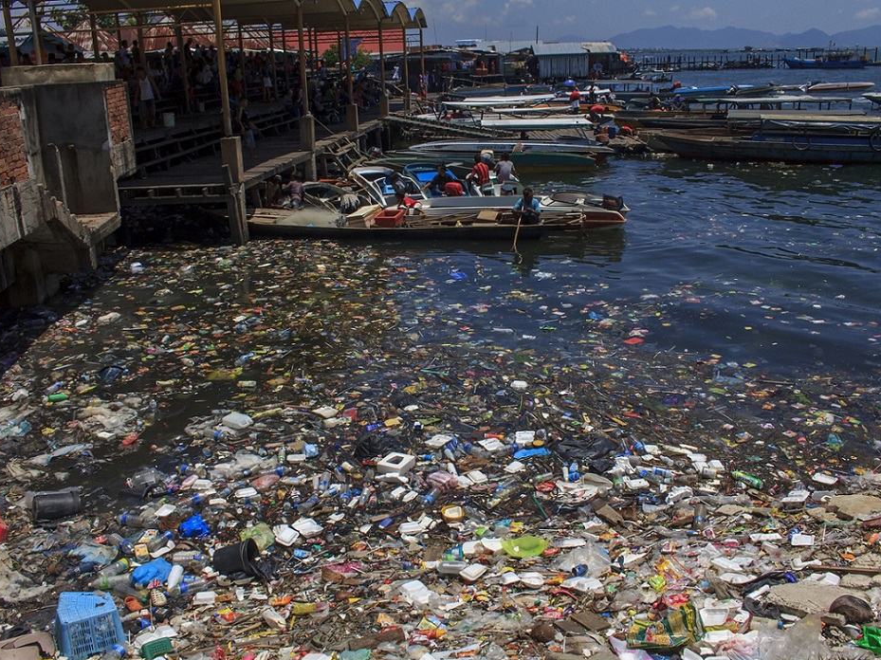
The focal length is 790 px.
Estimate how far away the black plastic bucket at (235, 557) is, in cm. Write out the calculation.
Edges: (212, 557), (259, 557)
Actual span ≈ 35.2 cm
Span in the image = 259 − 212 = 47 px
Depth = focal length × actual span ÷ span in the image = 790 × 35.2 ÷ 47 = 591.7 cm
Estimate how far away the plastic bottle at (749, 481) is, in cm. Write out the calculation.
Edges: (730, 472), (763, 487)
Actual span ≈ 34.0 cm
Span in the image = √((763 − 730)² + (487 − 472)²) = 36 px
Depth = focal length × actual span ÷ span in the image = 790 × 34.0 ÷ 36 = 746.1 cm
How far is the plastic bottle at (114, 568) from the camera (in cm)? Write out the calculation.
Edges: (100, 576), (129, 562)
Actual span ≈ 24.1 cm
Span in the image = √((129 − 100)² + (576 − 562)²) = 32 px
Depth = focal length × actual span ÷ span in the image = 790 × 24.1 ÷ 32 = 595.0 cm
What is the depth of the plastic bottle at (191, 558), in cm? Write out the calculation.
Edges: (171, 558), (207, 558)
Actual span ≈ 27.5 cm
Span in the image = 207 − 171 = 36 px
Depth = focal length × actual span ÷ span in the image = 790 × 27.5 ÷ 36 = 603.5 cm
